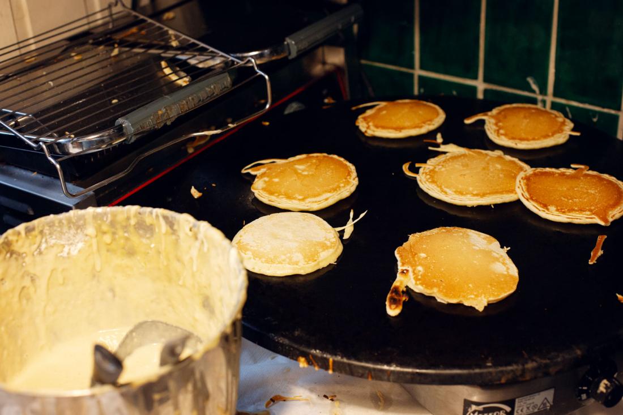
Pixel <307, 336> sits 734 millimetres from the camera.
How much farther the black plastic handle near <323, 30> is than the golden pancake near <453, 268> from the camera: 210 millimetres.
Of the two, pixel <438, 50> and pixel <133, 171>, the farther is pixel <438, 50>.
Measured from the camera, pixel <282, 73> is 1026 millimetres away.
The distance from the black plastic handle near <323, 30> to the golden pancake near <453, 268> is 343 millimetres.
